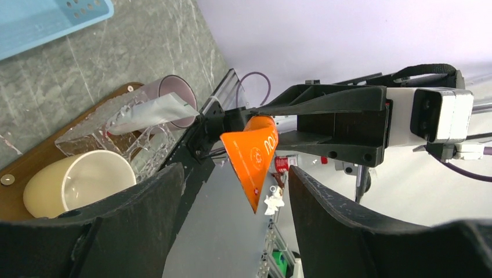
Q1. how much distance between gripper fingers and the blue basket near (36,20)
Roughly is fine. Tell me briefly.
A1. approx 38 cm

Q2. how much do we shift the wrist sideways to center the fingers on the mauve cup near (169,84)
Roughly is fine. Tell me briefly.
A2. 12 cm left, more or less.

Q3. Along the tool's pointing axis, how far past the tip is the mauve cup near (169,84)? Roughly is fine. Tell me briefly.
A3. Estimated 25 cm.

